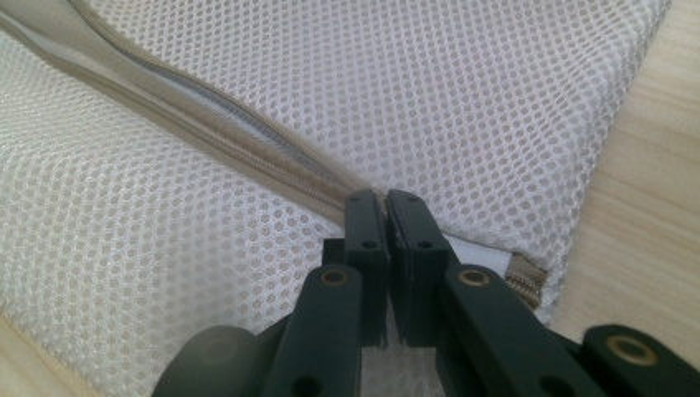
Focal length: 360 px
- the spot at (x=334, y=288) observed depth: 2.8 in
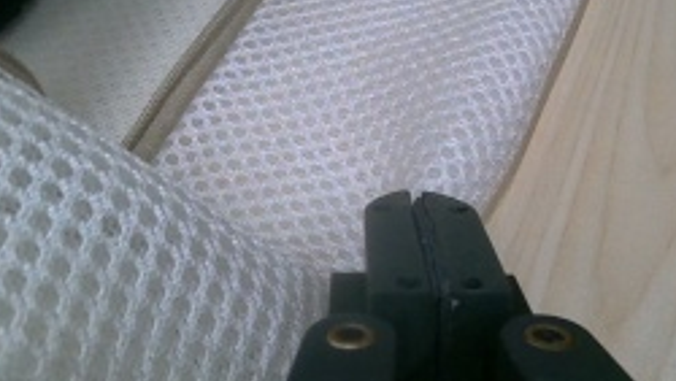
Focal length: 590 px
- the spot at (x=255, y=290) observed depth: 3.5 in
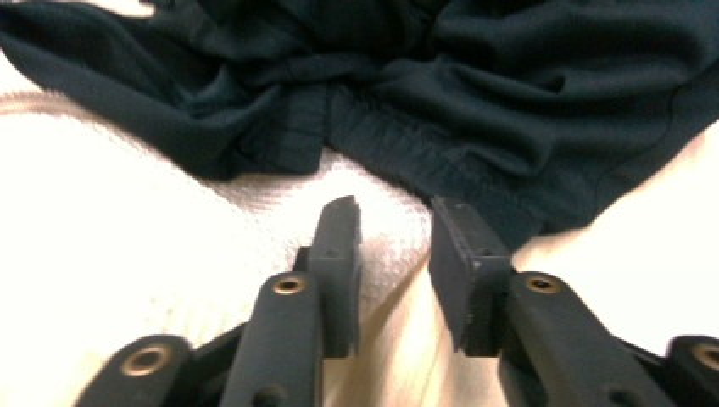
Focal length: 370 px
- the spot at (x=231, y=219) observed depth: 3.8 in
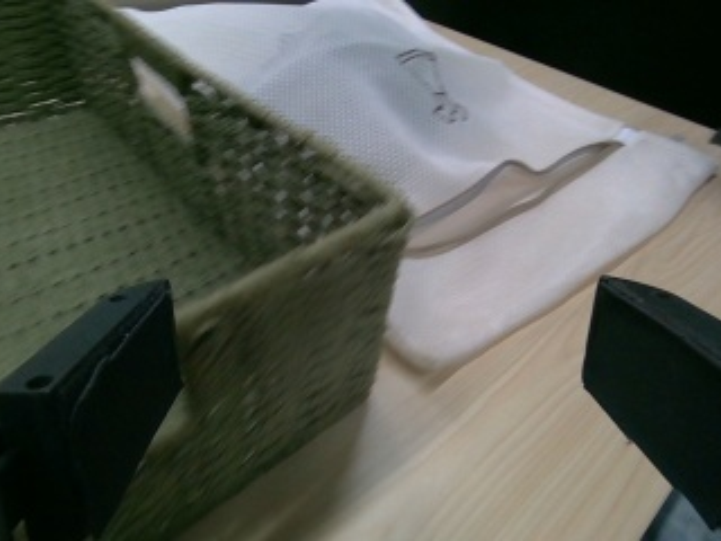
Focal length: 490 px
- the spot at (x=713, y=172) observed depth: 18.1 in
